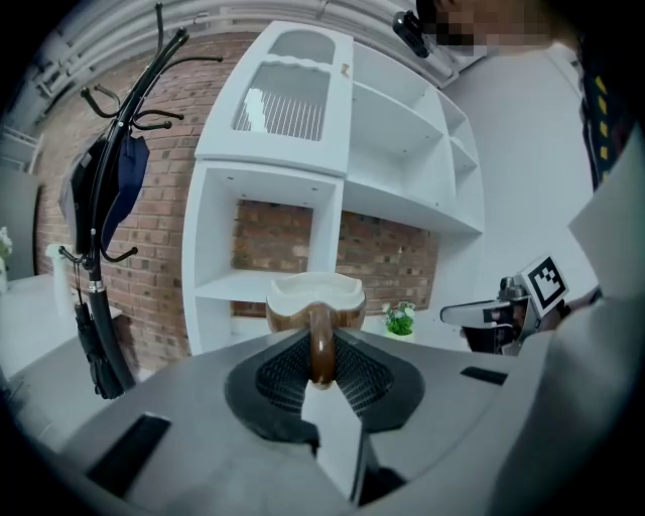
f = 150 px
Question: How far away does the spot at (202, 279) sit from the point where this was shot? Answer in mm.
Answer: 262 mm

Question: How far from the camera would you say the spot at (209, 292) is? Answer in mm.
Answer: 243 mm

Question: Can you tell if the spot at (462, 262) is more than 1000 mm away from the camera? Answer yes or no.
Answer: no

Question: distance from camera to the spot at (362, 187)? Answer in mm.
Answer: 326 mm

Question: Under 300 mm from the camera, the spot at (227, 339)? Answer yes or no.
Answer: no

